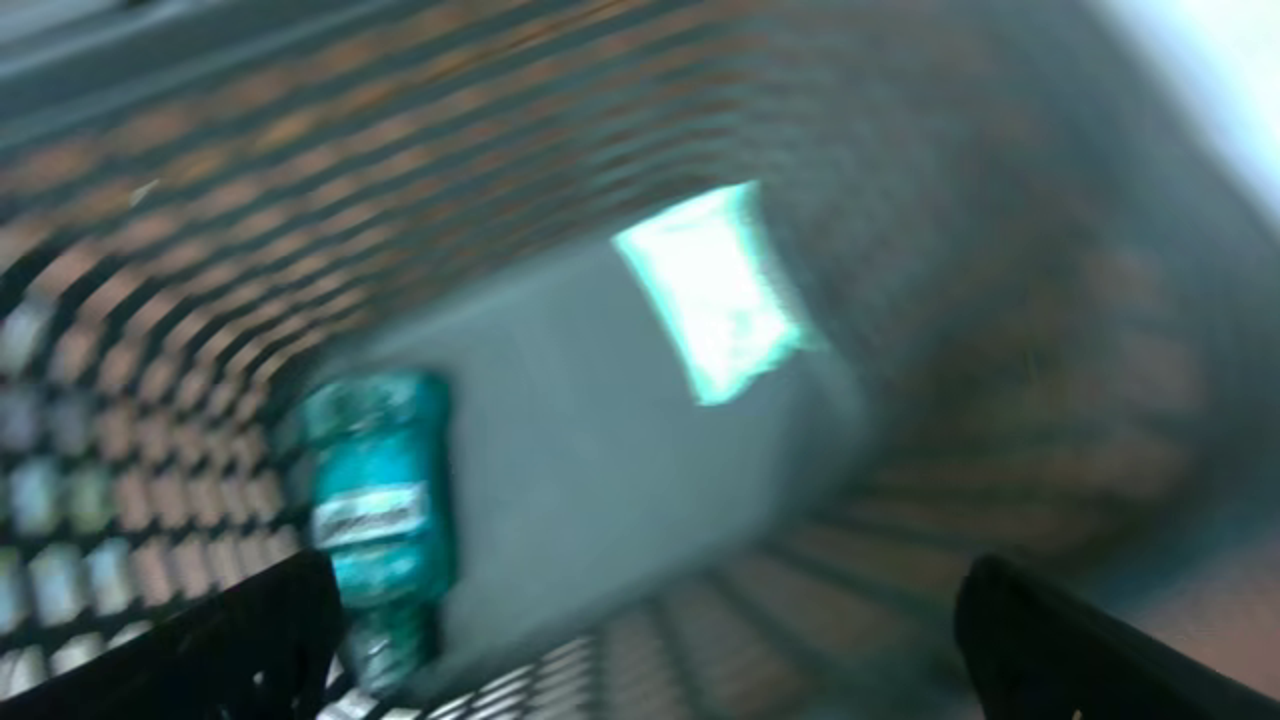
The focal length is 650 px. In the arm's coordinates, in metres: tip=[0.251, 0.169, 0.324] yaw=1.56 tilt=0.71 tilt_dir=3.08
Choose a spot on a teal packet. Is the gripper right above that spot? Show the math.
Teal packet: pixel (377, 501)
Where the gripper would land: (620, 545)
Offset right in the picture ≈ -0.137 m
Offset up in the picture ≈ 0.023 m
Picture right, in the arm's axes = (cos(yaw), sin(yaw)) = (cos(1.56), sin(1.56)) = (0.011, 1.000)
Picture up, in the arm's axes = (-sin(yaw), cos(yaw)) = (-1.000, 0.011)
Move = offset right * picture right + offset up * picture up = -0.137 * (0.011, 1.000) + 0.023 * (-1.000, 0.011) = (-0.025, -0.137) m
New position = tip + move = (0.251, 0.169) + (-0.025, -0.137) = (0.226, 0.032) m
Distance to move = sqrt((-0.025)^2 + (-0.137)^2) = 0.139 m
Lined up (within 0.02 m)? 0.139 >= 0.02, so no
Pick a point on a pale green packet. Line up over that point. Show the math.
Pale green packet: pixel (717, 291)
Where the gripper would land: (620, 545)
Offset right in the picture ≈ 0.060 m
Offset up in the picture ≈ 0.164 m
Picture right, in the arm's axes = (cos(yaw), sin(yaw)) = (cos(1.56), sin(1.56)) = (0.011, 1.000)
Picture up, in the arm's axes = (-sin(yaw), cos(yaw)) = (-1.000, 0.011)
Move = offset right * picture right + offset up * picture up = 0.060 * (0.011, 1.000) + 0.164 * (-1.000, 0.011) = (-0.163, 0.062) m
New position = tip + move = (0.251, 0.169) + (-0.163, 0.062) = (0.088, 0.231) m
Distance to move = sqrt((-0.163)^2 + 0.062^2) = 0.174 m
Lined up before the move (within 0.02 m)? 0.174 >= 0.02, so no
